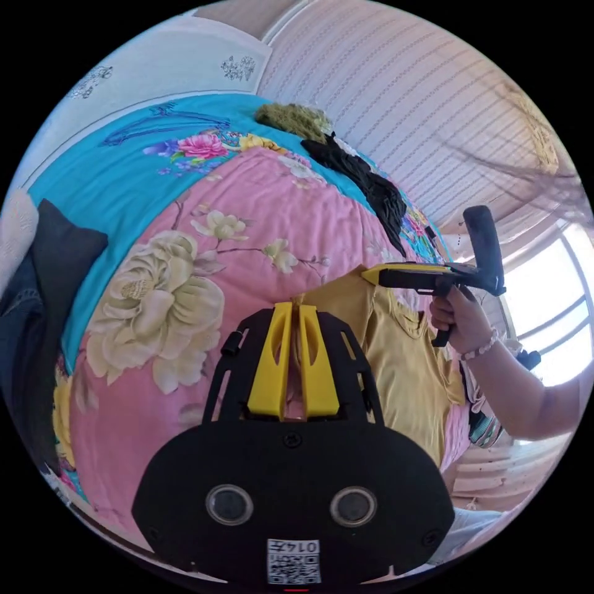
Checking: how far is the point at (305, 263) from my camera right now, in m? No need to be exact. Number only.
0.29
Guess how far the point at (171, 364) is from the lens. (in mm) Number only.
141
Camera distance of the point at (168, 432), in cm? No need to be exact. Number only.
11
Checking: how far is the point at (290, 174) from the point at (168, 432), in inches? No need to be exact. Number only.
21
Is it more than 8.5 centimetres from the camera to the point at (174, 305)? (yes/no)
yes
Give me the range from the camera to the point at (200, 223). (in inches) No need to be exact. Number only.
9
